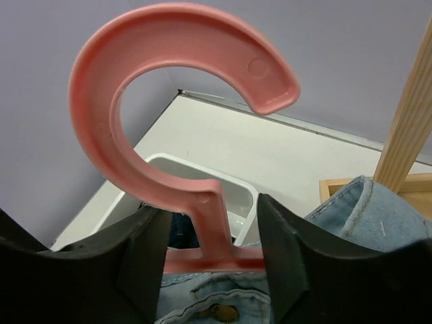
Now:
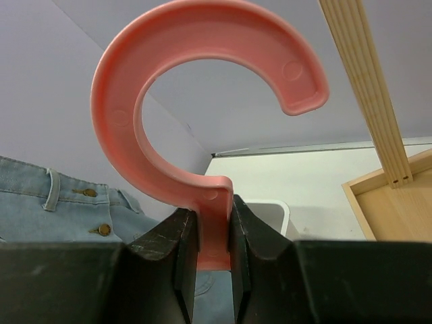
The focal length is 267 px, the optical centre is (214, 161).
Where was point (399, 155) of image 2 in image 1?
[402, 171]
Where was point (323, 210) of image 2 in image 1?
[289, 199]
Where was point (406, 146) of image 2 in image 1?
hidden
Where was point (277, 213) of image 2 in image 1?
[244, 198]
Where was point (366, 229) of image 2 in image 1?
hidden
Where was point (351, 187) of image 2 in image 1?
[329, 186]
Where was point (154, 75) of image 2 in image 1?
moved
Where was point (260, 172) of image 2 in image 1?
[230, 132]
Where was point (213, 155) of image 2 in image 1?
[180, 91]
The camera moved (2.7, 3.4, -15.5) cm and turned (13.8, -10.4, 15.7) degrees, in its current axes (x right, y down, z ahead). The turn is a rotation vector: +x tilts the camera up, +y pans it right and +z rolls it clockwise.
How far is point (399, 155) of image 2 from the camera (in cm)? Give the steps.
Match in image 1: (402, 171)
Lens distortion: small
Without the rotation = (402, 171) rotated by (-13.8, 10.4, -15.7) degrees = (494, 174)
Disparity in x = 494 - 399 = 95 px
Pixels from centre = 494 - 214 = 280 px
Depth = (focal length × move right - pixels from centre × move ahead) / disparity = (267 × 2.7 - 280 × (-15.5)) / 95 = (720.9 - (-4340)) / 95 = 5060.9 / 95 = 53.3 cm
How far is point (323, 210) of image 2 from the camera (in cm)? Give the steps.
Match in image 1: (289, 199)
Lens distortion: small
Without the rotation = (289, 199) rotated by (-13.8, 10.4, -15.7) degrees = (369, 241)
Disparity in x = 369 - 323 = 46 px
Pixels from centre = 369 - 214 = 155 px
Depth = (focal length × move right - pixels from centre × move ahead) / disparity = (267 × 2.7 - 155 × (-15.5)) / 46 = (720.9 - (-2402.5)) / 46 = 3123.4 / 46 = 67.9 cm
